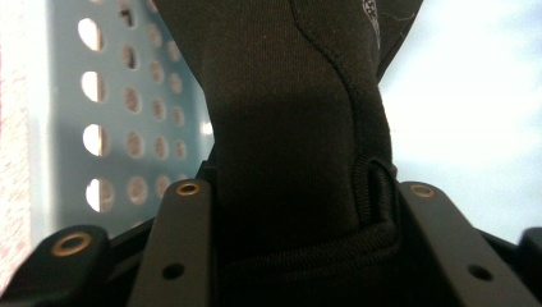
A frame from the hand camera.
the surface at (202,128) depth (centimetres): 12.8
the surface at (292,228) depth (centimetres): 6.7
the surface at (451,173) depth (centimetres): 11.6
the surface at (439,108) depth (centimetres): 11.8
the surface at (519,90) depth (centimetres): 11.5
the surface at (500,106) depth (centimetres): 11.6
